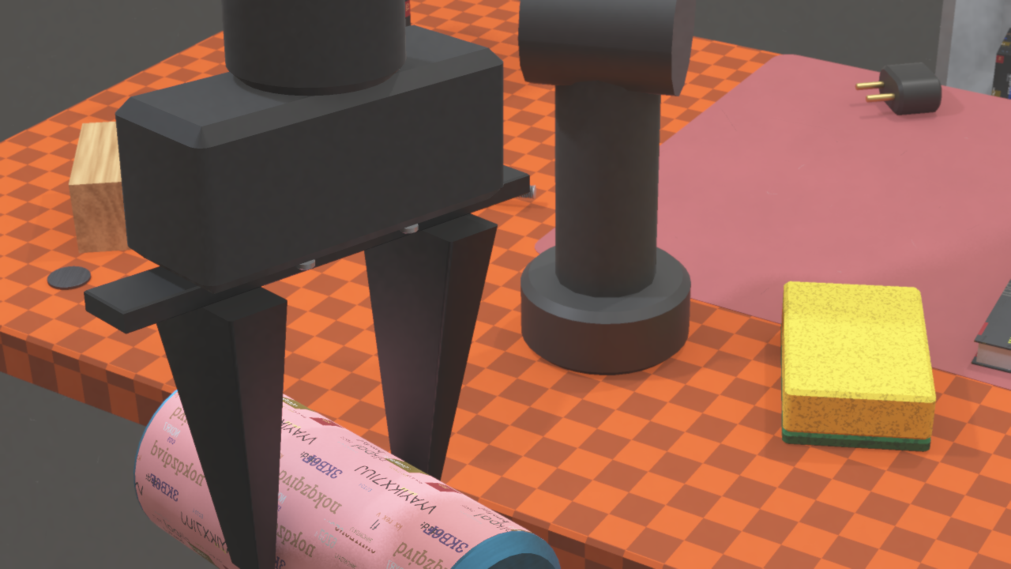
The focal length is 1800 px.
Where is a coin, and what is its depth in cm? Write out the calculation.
Pixel: (69, 277)
Edge pixels: (47, 278), (90, 278)
Span in pixels = 90 - 47 = 43 px
Actual span: about 2.3 cm
Distance = focal length * actual span / span in pixels = 1800 * 2.3 / 43 = 96.3 cm
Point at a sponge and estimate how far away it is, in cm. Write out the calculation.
Pixel: (855, 367)
Edge pixels: (781, 363), (931, 370)
Span in pixels = sqrt((931 - 781)^2 + (370 - 363)^2) = 150 px
Actual span: about 6.6 cm
Distance = focal length * actual span / span in pixels = 1800 * 6.6 / 150 = 79.2 cm
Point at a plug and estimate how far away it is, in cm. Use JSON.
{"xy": [906, 88], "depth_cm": 109.7}
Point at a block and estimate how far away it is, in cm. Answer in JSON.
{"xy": [98, 190], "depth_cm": 95.6}
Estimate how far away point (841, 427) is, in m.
0.796
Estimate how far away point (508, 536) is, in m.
0.457
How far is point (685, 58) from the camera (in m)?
0.815
